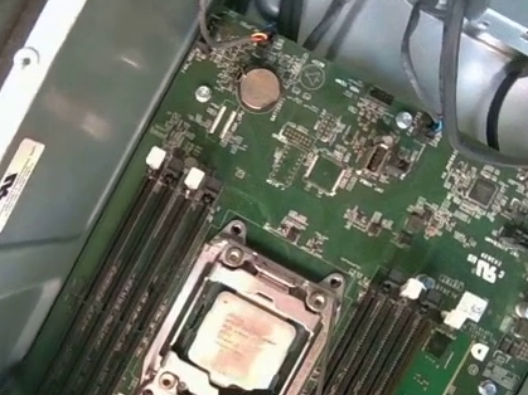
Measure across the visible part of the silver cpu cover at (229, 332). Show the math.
Actual size ≈ 7.6 cm
Edges: (174, 303), (310, 374)
Size in pixels = √((310 − 174)² + (374 − 303)²) = 153 px
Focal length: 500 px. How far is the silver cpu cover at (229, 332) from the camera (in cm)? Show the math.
Distance from the camera = focal length × actual size / size in pixels = 500 × 7.6 / 153 = 24.8 cm
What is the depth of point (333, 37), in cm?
26.4
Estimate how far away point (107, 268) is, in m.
0.25
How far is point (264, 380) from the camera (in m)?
0.24
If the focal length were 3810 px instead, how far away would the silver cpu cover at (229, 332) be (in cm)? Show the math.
Distance from the camera = focal length × actual size / size in pixels = 3810 × 7.6 / 153 = 189.3 cm
